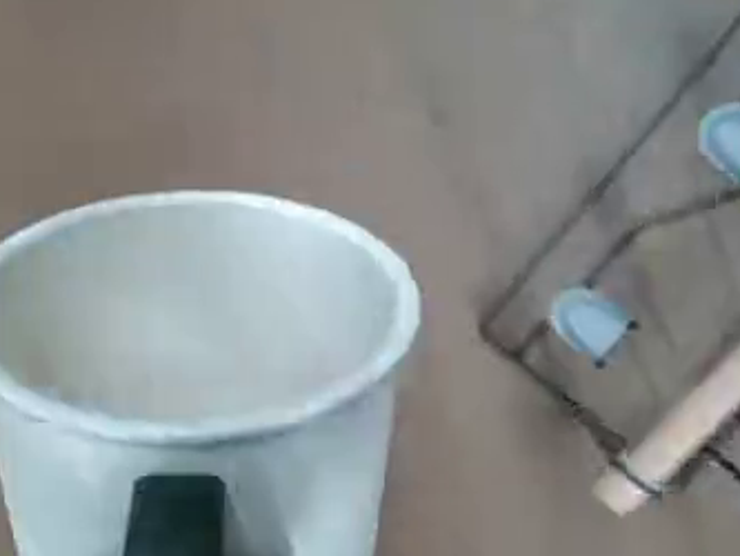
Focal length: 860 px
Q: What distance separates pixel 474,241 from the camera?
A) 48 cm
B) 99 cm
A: A) 48 cm
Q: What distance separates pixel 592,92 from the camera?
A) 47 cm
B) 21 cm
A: A) 47 cm
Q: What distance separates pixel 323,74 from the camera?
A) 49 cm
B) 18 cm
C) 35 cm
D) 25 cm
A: A) 49 cm
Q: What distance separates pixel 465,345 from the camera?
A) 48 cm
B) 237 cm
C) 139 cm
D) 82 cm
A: A) 48 cm
